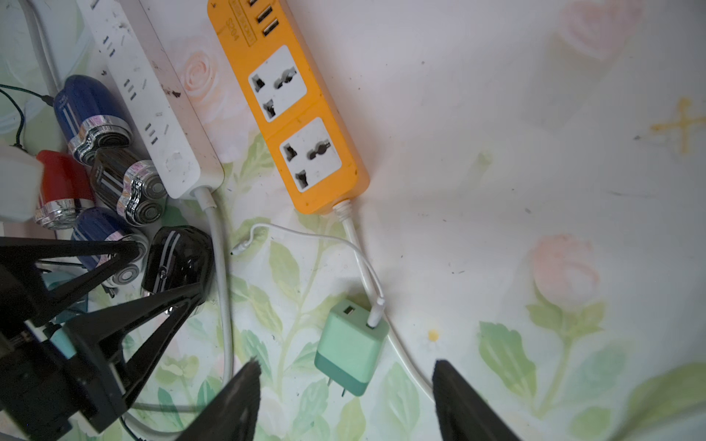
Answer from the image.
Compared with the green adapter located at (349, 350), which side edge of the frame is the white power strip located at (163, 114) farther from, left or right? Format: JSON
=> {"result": "right"}
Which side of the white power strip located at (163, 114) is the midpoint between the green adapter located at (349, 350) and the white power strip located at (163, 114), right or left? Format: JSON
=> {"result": "right"}
